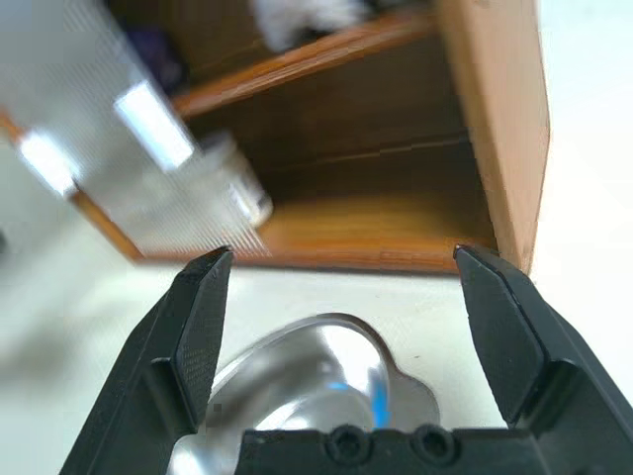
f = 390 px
Query: Let me know the depth of the spot at (x=534, y=391). [m] Round it.
Result: 0.07
Query: Verify: the spot at (x=535, y=191) has smaller depth from the camera than the spot at (x=486, y=295).
Result: No
Query: How far away does the spot at (x=343, y=327) sit from the point where this was shot (m)? Round it.
Result: 0.22
Query: Tell me the distance from the viewpoint to the spot at (x=465, y=28). [m] Round it.
Result: 0.15
